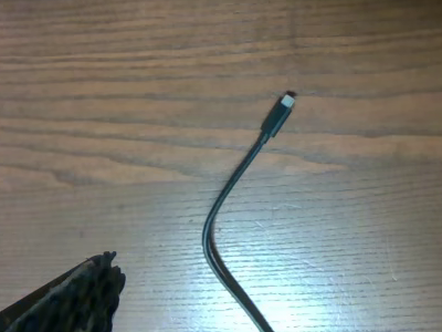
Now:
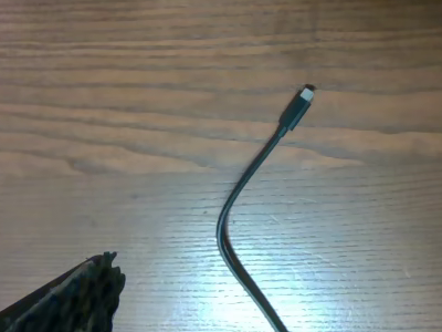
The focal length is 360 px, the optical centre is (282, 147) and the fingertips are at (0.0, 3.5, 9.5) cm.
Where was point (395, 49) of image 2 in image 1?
[374, 53]
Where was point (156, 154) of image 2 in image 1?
[141, 164]
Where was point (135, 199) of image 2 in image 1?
[121, 209]
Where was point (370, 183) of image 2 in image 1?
[354, 187]
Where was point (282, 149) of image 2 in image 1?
[265, 156]
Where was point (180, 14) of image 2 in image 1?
[160, 25]
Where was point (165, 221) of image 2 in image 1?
[152, 231]
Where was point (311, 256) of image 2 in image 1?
[297, 261]
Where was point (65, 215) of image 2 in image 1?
[53, 227]
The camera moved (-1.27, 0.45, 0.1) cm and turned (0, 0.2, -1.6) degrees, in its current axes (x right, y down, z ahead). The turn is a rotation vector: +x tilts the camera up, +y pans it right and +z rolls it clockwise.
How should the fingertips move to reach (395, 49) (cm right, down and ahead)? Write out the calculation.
Match in image 1: (374, 53)
Lens distortion: small
With the camera's turn undone = (374, 53) rotated by (0, -0.2, 1.6) degrees = (375, 56)
Parallax in x = 375 - 395 = -20 px
Pixels from centre = 375 - 282 = 93 px
Depth = (focal length · move right - pixels from centre · move ahead) / parallax = (360 · (-1.27) - 93 · 0.1) / (-20) = (-457.2 - 9.3) / (-20) = -466.5 / (-20) = 23.3 cm
Right of the camera = (x - centre x) · depth / focal length = (395 - 282) · 23.3 / 360 = 7.3 cm
Down from the camera = (y - centre y) · depth / focal length = (49 - 147) · 23.3 / 360 = -6.3 cm
From the fingertips = (right, down, depth) - fingertips = (7.3, -6.3, 23.3) - (0.0, 3.5, 9.5) = (7.3, -9.8, 13.8) cm
Between the fingers? no
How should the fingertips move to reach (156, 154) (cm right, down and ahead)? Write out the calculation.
Match in image 1: (141, 164)
Lens distortion: small
With the camera's turn undone = (141, 164) rotated by (0, -0.2, 1.6) degrees = (139, 160)
Parallax in x = 139 - 156 = -17 px
Pixels from centre = 139 - 282 = -143 px
Depth = (focal length · move right - pixels from centre · move ahead) / parallax = (360 · (-1.27) - (-143) · 0.1) / (-17) = (-457.2 - (-14.3)) / (-17) = -442.9 / (-17) = 26.1 cm
Right of the camera = (x - centre x) · depth / focal length = (156 - 282) · 26.1 / 360 = -9.1 cm
Down from the camera = (y - centre y) · depth / focal length = (154 - 147) · 26.1 / 360 = 0.5 cm
From the fingertips = (right, down, depth) - fingertips = (-9.1, 0.5, 26.1) - (0.0, 3.5, 9.5) = (-9.1, -3.0, 16.6) cm
Between the fingers? no
